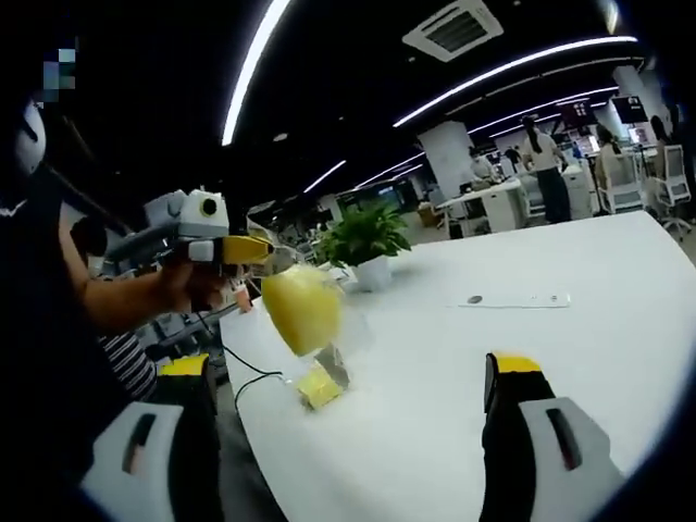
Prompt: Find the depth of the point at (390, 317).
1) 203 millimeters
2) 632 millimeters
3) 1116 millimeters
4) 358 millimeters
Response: 2

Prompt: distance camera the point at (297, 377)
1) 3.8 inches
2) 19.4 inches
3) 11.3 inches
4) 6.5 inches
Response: 2

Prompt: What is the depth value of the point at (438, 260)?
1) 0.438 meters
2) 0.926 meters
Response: 2

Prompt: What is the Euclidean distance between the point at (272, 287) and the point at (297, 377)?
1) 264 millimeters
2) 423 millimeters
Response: 2

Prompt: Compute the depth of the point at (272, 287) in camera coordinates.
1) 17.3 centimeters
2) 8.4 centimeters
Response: 1

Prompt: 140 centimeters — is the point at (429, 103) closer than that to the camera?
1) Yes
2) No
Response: 2

